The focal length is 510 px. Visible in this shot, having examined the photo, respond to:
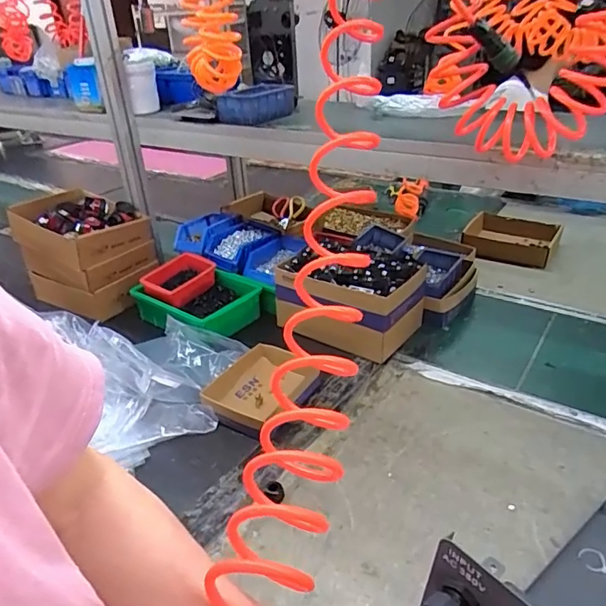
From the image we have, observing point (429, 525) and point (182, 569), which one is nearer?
point (182, 569)

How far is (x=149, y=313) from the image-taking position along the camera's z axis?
111.5 cm

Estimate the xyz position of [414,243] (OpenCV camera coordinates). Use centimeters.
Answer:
(28.4, -15.2, 130.2)

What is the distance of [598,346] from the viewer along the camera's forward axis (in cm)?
94.6

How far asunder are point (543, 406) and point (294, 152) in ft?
1.951

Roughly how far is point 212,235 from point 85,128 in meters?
0.380

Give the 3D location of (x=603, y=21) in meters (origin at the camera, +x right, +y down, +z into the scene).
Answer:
(0.500, -0.468, 0.849)

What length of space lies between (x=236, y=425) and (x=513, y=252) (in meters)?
0.827

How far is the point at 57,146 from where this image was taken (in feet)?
8.183

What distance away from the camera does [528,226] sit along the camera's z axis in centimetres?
134.9

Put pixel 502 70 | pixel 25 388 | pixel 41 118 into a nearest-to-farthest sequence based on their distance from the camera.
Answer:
pixel 25 388 → pixel 502 70 → pixel 41 118

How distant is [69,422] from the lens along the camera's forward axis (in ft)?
1.075

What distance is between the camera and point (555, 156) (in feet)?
2.172

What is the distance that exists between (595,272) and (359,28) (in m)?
0.887

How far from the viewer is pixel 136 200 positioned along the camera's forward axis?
1172 mm

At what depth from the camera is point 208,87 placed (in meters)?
0.829

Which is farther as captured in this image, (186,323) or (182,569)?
(186,323)

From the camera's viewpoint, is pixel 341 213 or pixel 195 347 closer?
pixel 195 347

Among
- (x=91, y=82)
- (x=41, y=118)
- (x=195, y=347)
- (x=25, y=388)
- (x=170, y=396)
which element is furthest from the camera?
(x=41, y=118)

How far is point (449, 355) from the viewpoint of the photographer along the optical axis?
947mm

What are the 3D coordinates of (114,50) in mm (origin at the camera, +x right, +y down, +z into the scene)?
(-369, -494, 997)

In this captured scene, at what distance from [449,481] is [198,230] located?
83.7 cm

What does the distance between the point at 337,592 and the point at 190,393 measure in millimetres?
403
